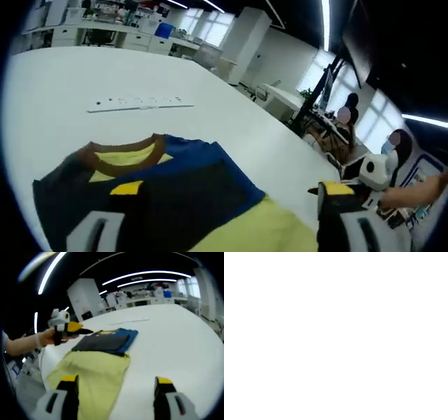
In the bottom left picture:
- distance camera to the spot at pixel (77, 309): 2618 millimeters
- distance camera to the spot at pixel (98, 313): 2848 millimeters
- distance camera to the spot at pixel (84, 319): 2602 millimeters
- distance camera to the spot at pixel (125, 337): 288 millimeters
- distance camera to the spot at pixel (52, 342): 215 millimeters
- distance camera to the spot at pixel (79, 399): 127 millimeters
